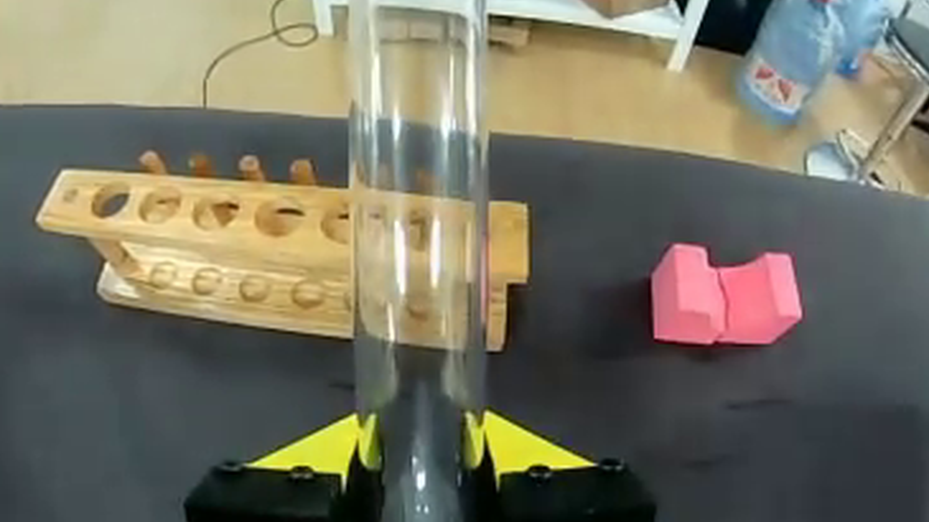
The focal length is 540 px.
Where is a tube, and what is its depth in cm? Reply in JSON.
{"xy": [416, 26], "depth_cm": 9.2}
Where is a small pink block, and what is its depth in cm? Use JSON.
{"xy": [762, 291], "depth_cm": 26.3}
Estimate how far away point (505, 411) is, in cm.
26.1
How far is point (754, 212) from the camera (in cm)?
33.7
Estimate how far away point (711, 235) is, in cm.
32.5
